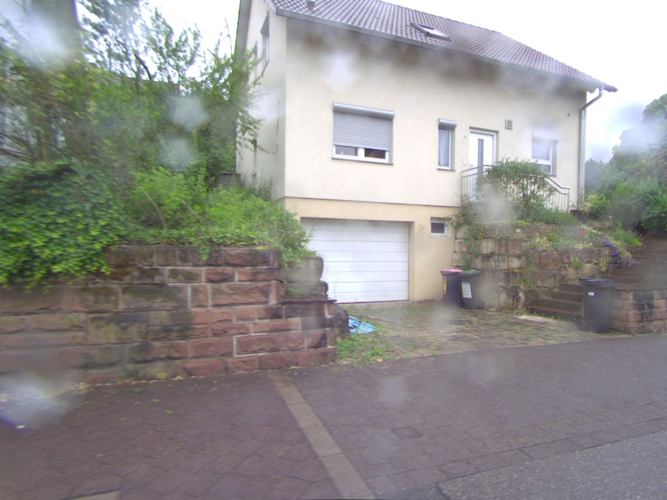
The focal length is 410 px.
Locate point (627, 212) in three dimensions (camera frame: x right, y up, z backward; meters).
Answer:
(8.97, 1.10, -12.19)

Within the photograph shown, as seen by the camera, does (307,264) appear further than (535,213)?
No

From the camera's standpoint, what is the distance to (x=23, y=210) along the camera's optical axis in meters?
4.20

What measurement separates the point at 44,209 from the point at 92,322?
3.96ft

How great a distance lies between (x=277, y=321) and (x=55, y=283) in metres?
2.23

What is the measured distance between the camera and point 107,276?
4345mm

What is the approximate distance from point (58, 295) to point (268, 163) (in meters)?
7.74

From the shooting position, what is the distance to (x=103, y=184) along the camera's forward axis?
4.82 m

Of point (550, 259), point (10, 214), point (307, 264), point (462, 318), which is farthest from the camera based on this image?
point (550, 259)

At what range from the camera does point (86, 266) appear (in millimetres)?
4220

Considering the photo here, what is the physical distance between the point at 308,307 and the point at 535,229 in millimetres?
7373

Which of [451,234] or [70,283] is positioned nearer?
[70,283]

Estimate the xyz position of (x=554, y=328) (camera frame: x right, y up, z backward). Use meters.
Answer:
(4.23, -1.44, -7.68)

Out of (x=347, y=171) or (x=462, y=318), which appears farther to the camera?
(x=347, y=171)

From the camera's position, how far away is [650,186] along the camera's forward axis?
11.5 m

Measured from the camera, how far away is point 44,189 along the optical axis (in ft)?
14.2

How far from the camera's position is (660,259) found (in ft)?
27.5

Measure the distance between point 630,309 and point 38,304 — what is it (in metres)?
8.76

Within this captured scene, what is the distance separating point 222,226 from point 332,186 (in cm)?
495

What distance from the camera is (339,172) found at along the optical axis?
1039 centimetres

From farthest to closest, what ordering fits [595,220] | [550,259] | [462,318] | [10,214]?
1. [595,220]
2. [550,259]
3. [462,318]
4. [10,214]

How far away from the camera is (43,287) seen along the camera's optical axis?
409 cm

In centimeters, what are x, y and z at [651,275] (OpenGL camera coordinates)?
(681, -53, -852)
